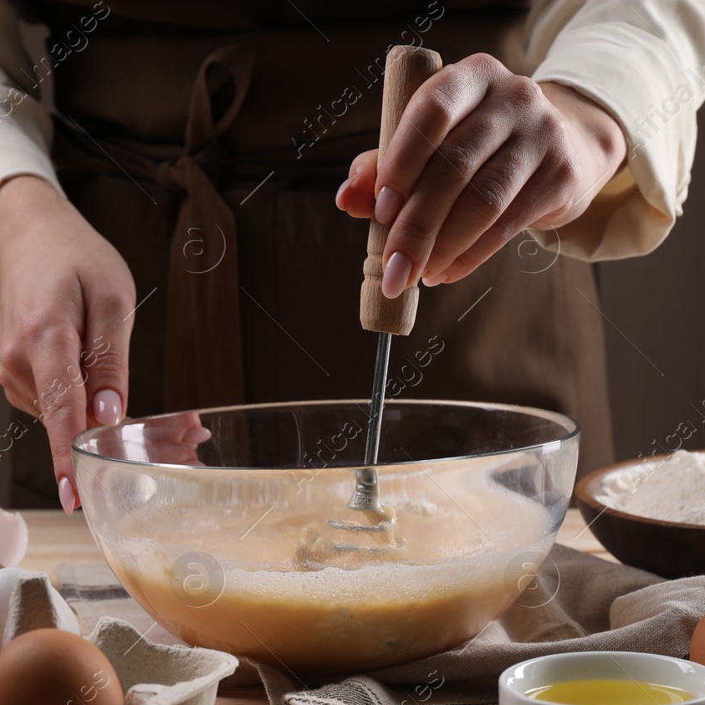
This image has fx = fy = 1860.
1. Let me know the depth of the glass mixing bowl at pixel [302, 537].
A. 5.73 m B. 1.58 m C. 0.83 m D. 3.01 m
C
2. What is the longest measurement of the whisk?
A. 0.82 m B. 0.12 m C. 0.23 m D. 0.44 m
C
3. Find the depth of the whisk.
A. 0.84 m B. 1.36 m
A
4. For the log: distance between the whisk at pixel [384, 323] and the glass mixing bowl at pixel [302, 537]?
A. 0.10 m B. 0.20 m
A
